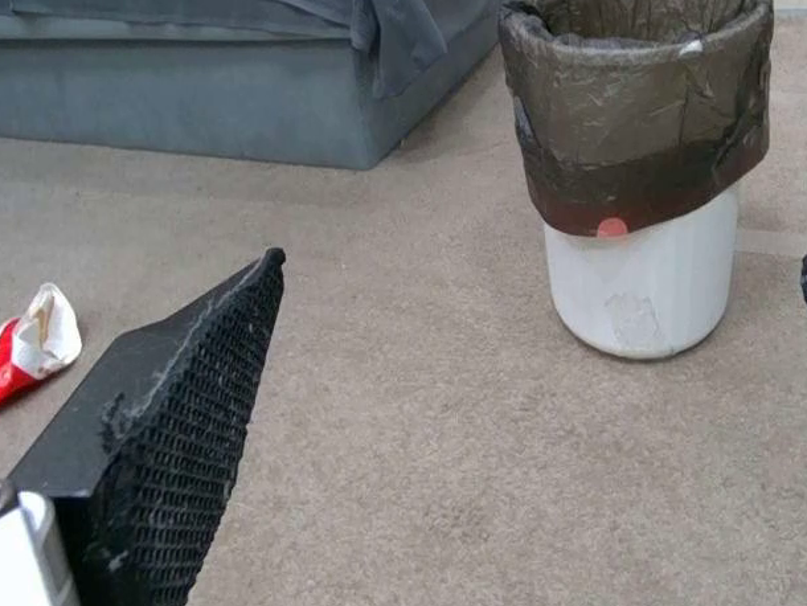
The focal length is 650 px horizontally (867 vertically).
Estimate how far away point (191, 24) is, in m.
1.064
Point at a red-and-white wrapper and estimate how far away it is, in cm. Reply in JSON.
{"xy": [37, 344], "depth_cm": 69.1}
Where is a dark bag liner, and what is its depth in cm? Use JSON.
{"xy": [637, 64], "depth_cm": 53.1}
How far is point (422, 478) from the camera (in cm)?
57.1
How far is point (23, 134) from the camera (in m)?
1.383
